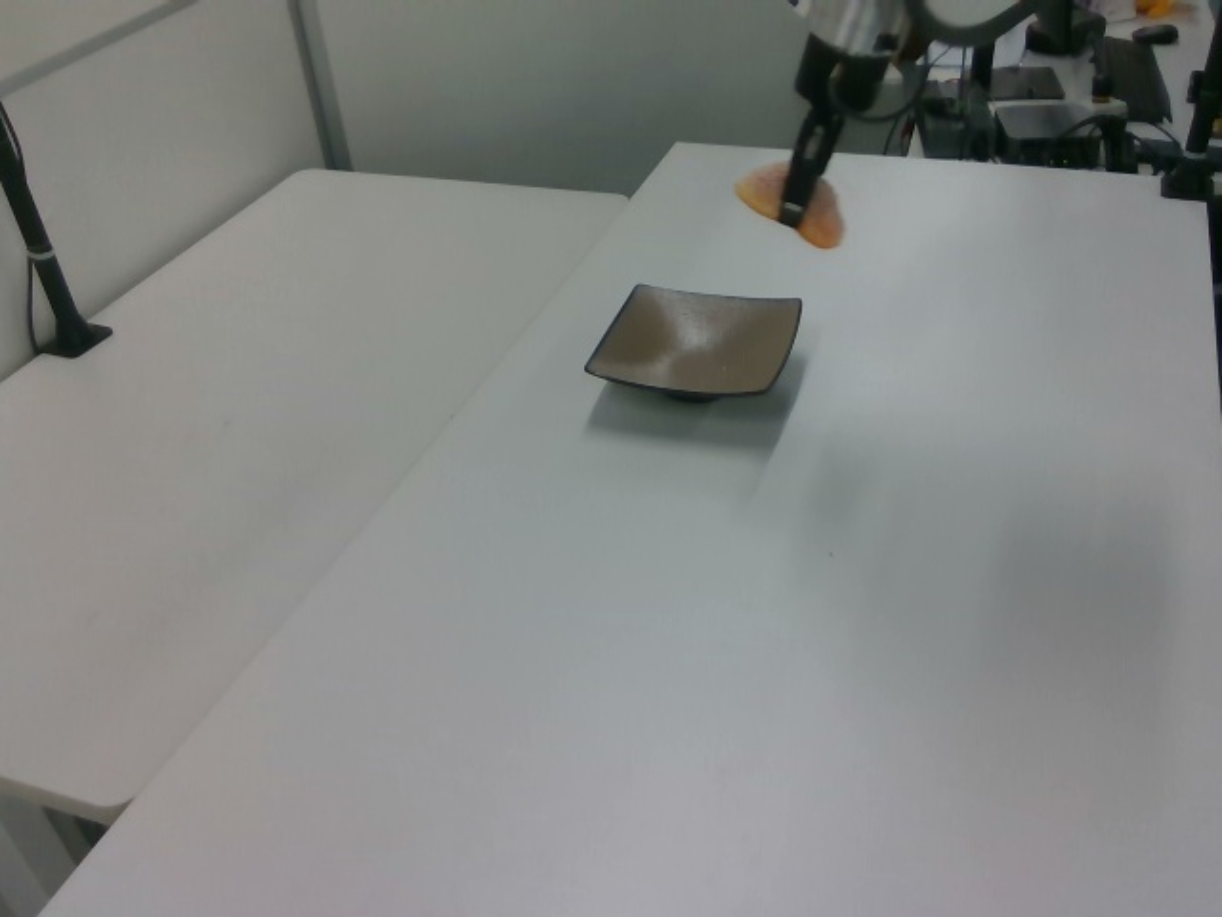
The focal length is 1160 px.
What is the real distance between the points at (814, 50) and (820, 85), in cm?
2.9
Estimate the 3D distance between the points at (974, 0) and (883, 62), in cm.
17.9
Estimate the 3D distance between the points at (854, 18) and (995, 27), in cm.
14.5
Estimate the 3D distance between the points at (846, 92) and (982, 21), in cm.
17.4
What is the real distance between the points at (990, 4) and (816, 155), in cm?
21.6
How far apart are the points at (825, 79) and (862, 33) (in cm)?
5.1
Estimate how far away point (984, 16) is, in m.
0.847
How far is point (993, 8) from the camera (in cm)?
84.2
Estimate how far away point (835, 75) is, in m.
1.006
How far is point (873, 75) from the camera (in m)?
1.008
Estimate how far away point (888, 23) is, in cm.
97.0
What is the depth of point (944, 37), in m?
0.878
